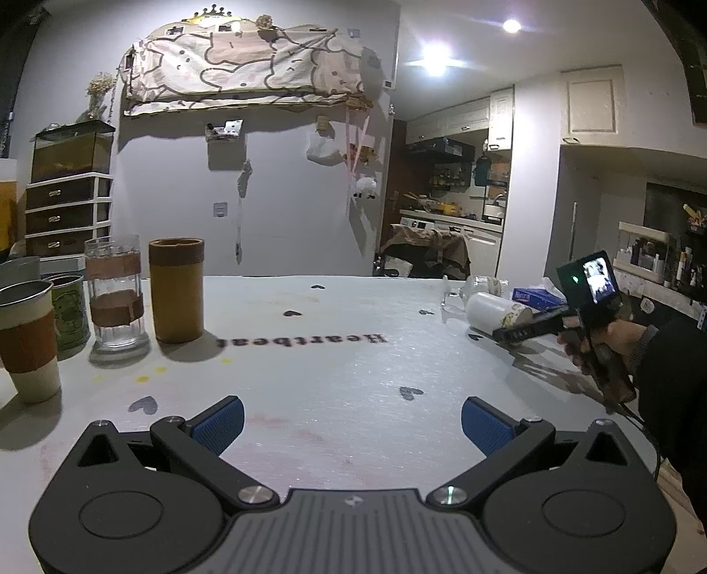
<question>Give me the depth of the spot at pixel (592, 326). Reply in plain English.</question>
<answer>Approximately 29.7cm.</answer>
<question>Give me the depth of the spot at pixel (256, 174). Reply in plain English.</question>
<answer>Approximately 115.6cm.</answer>
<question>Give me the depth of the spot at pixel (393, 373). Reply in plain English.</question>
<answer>Approximately 36.0cm.</answer>
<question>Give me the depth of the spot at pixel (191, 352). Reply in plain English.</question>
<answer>Approximately 35.4cm.</answer>
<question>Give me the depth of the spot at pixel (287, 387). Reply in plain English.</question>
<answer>Approximately 31.4cm.</answer>
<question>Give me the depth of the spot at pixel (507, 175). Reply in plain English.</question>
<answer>Approximately 205.3cm.</answer>
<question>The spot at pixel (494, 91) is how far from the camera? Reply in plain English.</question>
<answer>Estimated at 184.5cm.</answer>
